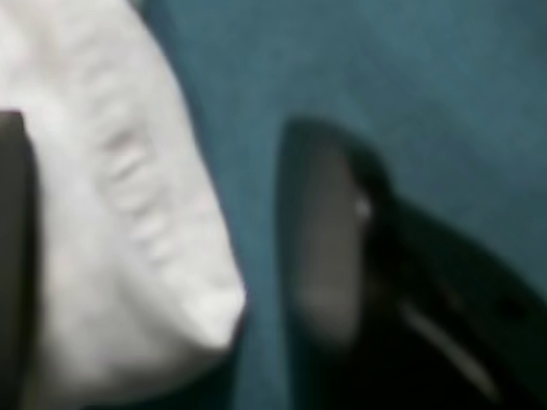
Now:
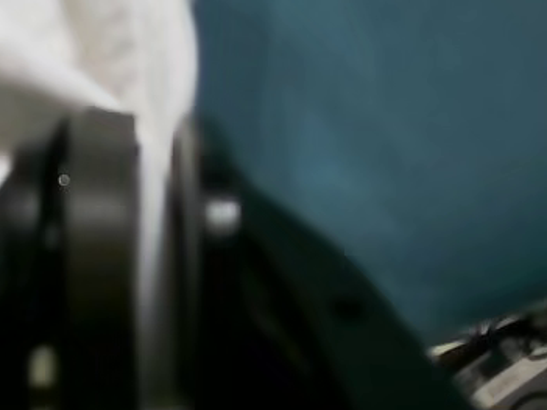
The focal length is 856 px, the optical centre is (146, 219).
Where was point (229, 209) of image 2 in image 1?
on the gripper
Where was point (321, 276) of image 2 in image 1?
on the gripper
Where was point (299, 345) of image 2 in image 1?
on the gripper
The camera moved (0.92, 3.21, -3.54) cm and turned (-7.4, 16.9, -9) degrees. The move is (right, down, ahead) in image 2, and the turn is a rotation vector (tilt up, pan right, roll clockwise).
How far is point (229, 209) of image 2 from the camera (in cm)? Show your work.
Match in image 1: it moves with the camera, so can't triangulate
Depth by eye ≈ 9.4 cm
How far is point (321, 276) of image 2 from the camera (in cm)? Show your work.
Match in image 1: it moves with the camera, so can't triangulate
Depth by eye ≈ 8.5 cm
